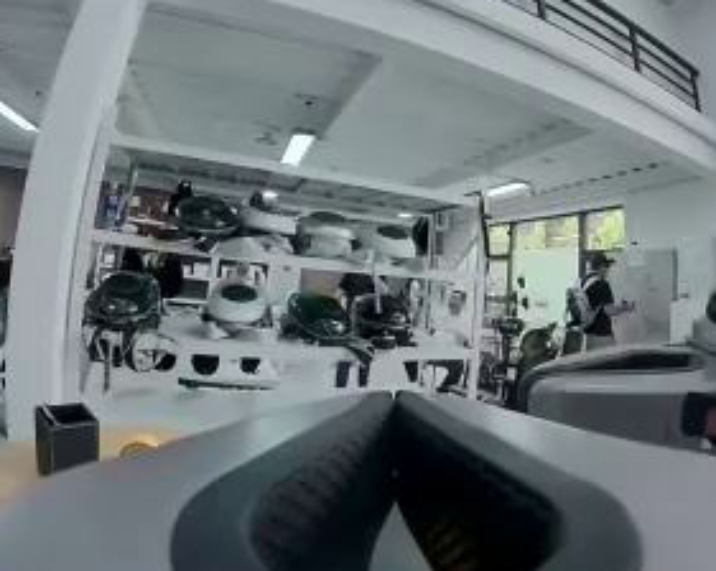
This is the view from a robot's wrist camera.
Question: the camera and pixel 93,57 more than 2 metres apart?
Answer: no

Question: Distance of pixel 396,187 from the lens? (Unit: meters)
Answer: 1.9

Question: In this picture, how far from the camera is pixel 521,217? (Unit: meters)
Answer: 6.0

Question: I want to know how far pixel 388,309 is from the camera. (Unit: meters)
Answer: 2.1

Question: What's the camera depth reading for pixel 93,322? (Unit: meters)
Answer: 1.5

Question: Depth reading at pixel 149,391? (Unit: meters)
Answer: 2.1

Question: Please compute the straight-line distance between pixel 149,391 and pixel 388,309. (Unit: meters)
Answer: 1.4

